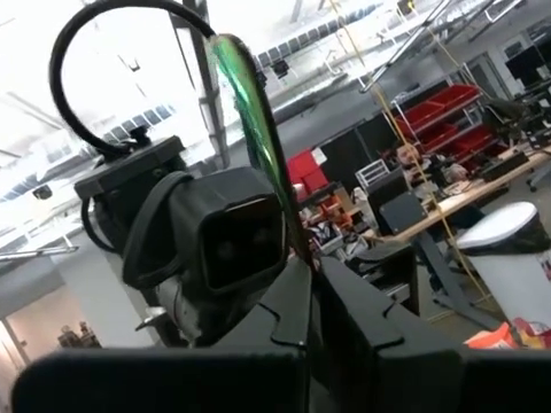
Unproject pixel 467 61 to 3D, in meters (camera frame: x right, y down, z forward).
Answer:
(2.447, -1.849, 4.702)

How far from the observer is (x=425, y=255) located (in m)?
2.404

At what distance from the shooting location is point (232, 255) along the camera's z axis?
172 millimetres

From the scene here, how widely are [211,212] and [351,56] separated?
5.025 metres

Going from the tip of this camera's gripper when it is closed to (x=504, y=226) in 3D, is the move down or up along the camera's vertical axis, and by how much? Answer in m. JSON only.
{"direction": "down", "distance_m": 0.082}

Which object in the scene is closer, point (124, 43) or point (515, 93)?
point (124, 43)

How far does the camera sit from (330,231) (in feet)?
6.966

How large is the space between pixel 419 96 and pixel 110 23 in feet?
11.966

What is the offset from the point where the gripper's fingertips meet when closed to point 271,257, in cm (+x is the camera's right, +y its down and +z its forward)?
(-1.3, 0.6, 7.5)

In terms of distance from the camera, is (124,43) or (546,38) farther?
(546,38)

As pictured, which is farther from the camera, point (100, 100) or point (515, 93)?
point (515, 93)

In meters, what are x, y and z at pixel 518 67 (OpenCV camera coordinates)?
(2.997, -1.722, 4.549)

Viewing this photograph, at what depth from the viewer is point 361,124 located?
4.788 m

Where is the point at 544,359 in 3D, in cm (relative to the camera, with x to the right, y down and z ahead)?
(2.5, 1.4, 3.4)

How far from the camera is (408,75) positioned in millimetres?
4774

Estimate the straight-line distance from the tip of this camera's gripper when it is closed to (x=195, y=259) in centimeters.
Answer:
7.3

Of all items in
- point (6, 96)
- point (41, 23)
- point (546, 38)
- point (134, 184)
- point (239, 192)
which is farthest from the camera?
point (546, 38)

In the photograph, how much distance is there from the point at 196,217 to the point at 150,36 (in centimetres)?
343.0

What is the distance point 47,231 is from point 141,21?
3.083 metres

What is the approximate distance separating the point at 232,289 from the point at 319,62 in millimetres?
4911

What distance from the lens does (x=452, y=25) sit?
4.703 m

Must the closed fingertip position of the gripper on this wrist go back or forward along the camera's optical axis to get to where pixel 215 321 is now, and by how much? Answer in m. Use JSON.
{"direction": "forward", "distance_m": 0.062}

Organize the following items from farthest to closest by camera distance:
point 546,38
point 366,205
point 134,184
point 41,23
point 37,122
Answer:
point 546,38 → point 37,122 → point 41,23 → point 366,205 → point 134,184

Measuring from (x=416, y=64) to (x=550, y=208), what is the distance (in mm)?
2474

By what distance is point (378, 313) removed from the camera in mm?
69

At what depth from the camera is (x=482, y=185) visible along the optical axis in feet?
6.864

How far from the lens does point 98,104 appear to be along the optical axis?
356.5 cm
